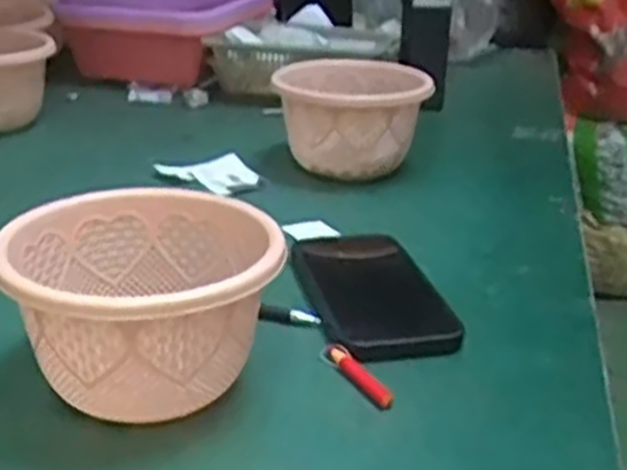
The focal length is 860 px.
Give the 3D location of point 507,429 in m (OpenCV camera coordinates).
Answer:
(0.103, 0.103, 0.460)

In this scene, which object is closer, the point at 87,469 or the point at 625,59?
the point at 87,469

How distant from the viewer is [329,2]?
43.97 inches

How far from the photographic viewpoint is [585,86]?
2.295m

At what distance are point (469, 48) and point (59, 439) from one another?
899 millimetres

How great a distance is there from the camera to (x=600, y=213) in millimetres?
2176

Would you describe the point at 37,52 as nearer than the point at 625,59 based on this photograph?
Yes

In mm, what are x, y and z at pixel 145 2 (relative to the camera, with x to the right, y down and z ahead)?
(-205, -283, 1051)

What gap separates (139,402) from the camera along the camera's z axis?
432 millimetres

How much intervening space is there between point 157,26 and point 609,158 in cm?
139.6

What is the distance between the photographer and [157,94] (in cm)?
100.8

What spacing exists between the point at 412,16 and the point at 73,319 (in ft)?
2.115

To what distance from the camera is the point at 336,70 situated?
84.2 cm

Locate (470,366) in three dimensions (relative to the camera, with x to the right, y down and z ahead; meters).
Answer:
(0.093, 0.078, 0.514)

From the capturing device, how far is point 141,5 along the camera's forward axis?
1054 mm

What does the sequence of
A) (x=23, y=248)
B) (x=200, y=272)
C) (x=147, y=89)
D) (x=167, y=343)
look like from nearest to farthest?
(x=167, y=343) < (x=23, y=248) < (x=200, y=272) < (x=147, y=89)

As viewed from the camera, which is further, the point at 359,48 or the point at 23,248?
the point at 359,48

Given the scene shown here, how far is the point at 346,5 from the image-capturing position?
3.581 feet

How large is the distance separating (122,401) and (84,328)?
0.051m

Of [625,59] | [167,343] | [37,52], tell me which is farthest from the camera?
[625,59]

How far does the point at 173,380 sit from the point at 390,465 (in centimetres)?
11.4

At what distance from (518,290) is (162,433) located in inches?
10.74

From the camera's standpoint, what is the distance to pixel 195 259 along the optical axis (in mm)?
516
